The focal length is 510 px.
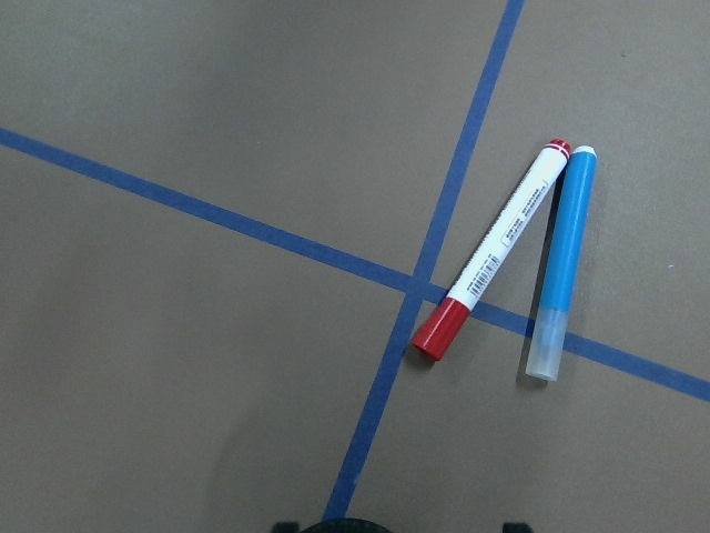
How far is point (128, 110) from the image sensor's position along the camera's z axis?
0.317 m

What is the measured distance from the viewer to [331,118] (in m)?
0.311

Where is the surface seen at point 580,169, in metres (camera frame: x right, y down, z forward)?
(0.125, -0.053, 0.283)

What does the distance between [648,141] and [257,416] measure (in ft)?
0.888

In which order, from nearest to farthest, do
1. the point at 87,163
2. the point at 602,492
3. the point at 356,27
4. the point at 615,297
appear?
the point at 602,492, the point at 615,297, the point at 87,163, the point at 356,27

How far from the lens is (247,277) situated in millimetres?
284

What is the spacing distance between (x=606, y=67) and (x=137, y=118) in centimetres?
29.1

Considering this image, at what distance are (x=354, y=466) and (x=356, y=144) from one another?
17.9 cm

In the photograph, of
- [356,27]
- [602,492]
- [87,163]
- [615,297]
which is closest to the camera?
[602,492]

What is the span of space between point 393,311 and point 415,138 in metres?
0.106

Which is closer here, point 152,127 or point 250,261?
point 250,261

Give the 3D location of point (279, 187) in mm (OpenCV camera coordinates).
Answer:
(-44, -45, 299)

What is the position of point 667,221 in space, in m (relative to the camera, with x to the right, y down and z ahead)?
(0.174, -0.024, 0.285)

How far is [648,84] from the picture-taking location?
0.310m

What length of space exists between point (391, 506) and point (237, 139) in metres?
0.221

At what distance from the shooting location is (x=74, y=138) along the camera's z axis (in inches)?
12.31

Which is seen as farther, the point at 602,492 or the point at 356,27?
the point at 356,27

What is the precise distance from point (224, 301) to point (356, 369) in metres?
0.081

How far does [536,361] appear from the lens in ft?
0.842

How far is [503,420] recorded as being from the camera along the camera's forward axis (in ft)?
0.846

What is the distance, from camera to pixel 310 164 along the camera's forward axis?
302mm

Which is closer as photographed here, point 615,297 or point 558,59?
point 615,297

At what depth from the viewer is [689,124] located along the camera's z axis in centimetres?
30.2
